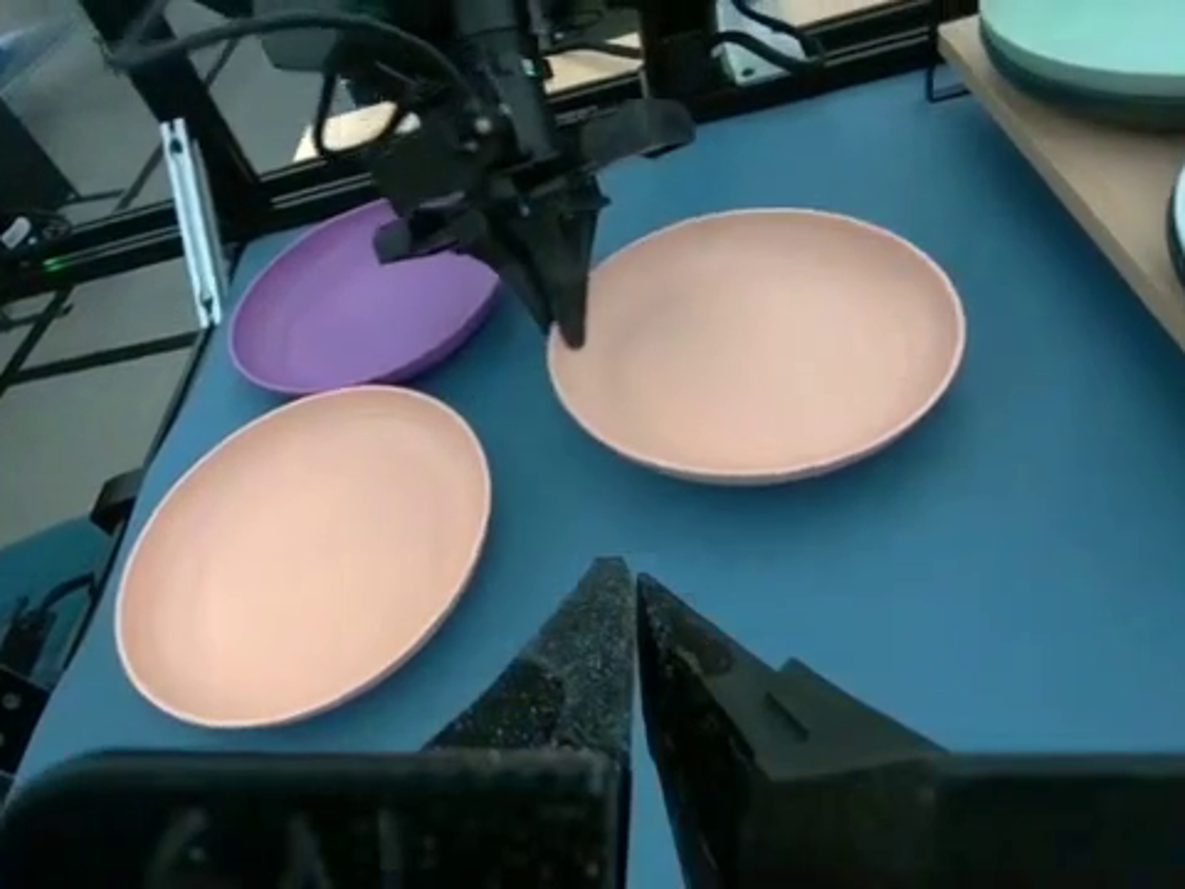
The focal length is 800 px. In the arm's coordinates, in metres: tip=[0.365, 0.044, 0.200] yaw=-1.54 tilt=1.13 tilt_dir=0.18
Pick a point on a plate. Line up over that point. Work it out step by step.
Plate: at (761, 334)
Going straight down, the gripper lands: below the picture
Error right in the picture ≈ 0.047 m
Error up in the picture ≈ 0.263 m
Picture right, in the arm's axes = (cos(yaw), sin(yaw)) = (cos(-1.54), sin(-1.54)) = (0.031, -1.000)
Picture up, in the arm's axes = (-sin(yaw), cos(yaw)) = (1.000, 0.031)
Move = error right · picture right + error up · picture up = 0.047 · (0.031, -1.000) + 0.263 · (1.000, 0.031) = (0.264, -0.039) m
New position = tip + move = (0.365, 0.044) + (0.264, -0.039) = (0.629, 0.005) m
Distance to move = √(0.264² + (-0.039)²) = 0.267 m
Lined up already (within 0.02 m)? 0.267 ≥ 0.02, so no
